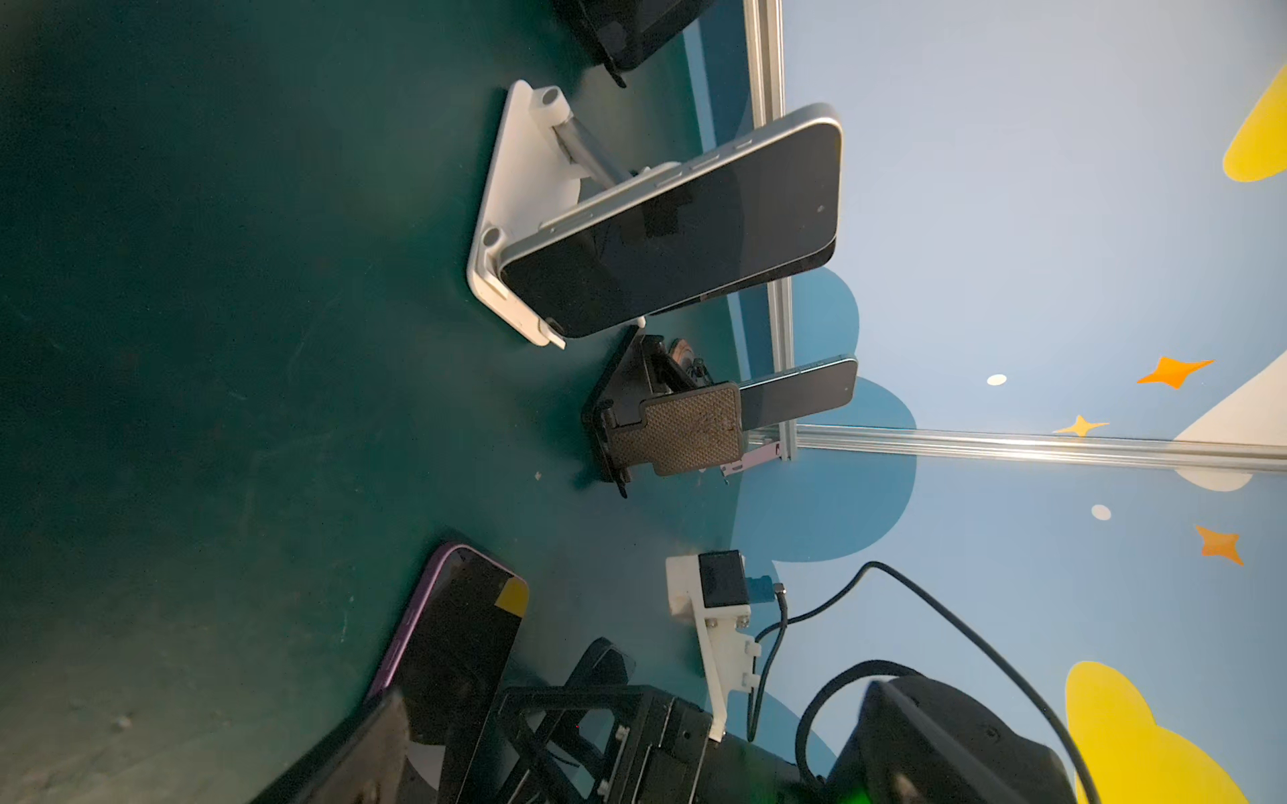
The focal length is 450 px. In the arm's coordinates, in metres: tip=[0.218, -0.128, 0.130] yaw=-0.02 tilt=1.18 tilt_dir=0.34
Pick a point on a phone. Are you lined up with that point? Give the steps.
Phone: at (686, 232)
Going straight down, the gripper lands at: (628, 706)
Error right in the image ≈ 0.114 m
Error up in the image ≈ 0.120 m
Image right, in the arm's axes = (cos(yaw), sin(yaw)) = (cos(-0.02), sin(-0.02)) = (1.000, -0.020)
Image up, in the arm's axes = (-sin(yaw), cos(yaw)) = (0.020, 1.000)
Move = error right × image right + error up × image up = 0.114 × (1.000, -0.020) + 0.120 × (0.020, 1.000) = (0.116, 0.118) m
Goal = tip + move = (0.218, -0.128) + (0.116, 0.118) = (0.334, -0.010) m
Distance to move = √(0.116² + 0.118²) = 0.165 m
Lined up (within 0.02 m)? 0.165 ≥ 0.02, so no
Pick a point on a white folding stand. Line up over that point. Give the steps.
White folding stand: at (547, 155)
Going straight down, the gripper lands at: (628, 706)
Error right in the image ≈ 0.134 m, after correcting for the viewing angle (in raw pixels, the point is left of the landing spot)
Error up in the image ≈ 0.171 m
Image right, in the arm's axes = (cos(yaw), sin(yaw)) = (cos(-0.02), sin(-0.02)) = (1.000, -0.020)
Image up, in the arm's axes = (-sin(yaw), cos(yaw)) = (0.020, 1.000)
Move = error right × image right + error up × image up = 0.134 × (1.000, -0.020) + 0.171 × (0.020, 1.000) = (0.137, 0.168) m
Goal = tip + move = (0.218, -0.128) + (0.137, 0.168) = (0.355, 0.040) m
Distance to move = √(0.137² + 0.168²) = 0.217 m
Lined up before the move (within 0.02 m)? 0.217 ≥ 0.02, so no
